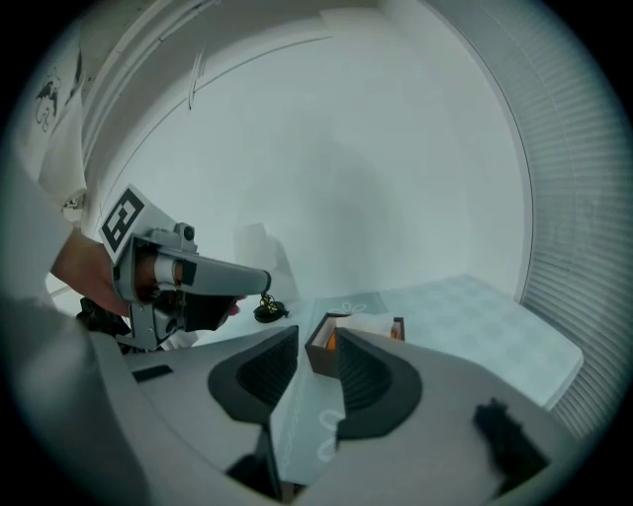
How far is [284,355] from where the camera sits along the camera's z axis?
8.5 cm

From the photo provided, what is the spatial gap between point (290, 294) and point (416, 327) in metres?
0.53

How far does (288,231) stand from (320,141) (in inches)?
15.47

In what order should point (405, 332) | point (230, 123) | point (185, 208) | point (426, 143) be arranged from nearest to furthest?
point (405, 332) → point (426, 143) → point (230, 123) → point (185, 208)

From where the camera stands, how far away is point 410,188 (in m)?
0.51

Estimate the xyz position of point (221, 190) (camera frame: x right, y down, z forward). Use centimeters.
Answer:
(-46.2, -29.4, 61.3)

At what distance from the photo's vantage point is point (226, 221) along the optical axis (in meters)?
0.64

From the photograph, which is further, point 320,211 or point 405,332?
point 320,211

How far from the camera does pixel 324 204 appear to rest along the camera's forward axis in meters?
0.57

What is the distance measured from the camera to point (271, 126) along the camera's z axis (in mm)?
523

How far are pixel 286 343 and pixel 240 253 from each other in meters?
0.48

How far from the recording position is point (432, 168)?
0.48 meters

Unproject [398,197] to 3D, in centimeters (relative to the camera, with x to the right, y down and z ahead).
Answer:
(31.7, -21.6, 53.0)

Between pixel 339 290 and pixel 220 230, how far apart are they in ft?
2.10

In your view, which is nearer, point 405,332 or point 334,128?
point 405,332

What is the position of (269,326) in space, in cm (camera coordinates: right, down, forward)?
(-18.4, 28.6, 52.1)

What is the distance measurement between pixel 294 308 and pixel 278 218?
0.39 m

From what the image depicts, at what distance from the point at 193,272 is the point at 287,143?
2.089ft

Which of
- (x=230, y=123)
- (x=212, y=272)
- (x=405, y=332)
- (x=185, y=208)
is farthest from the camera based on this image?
(x=185, y=208)

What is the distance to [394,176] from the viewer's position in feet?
1.69

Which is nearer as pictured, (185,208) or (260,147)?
(260,147)

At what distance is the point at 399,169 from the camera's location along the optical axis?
0.51m

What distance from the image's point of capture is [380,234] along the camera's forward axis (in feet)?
1.87
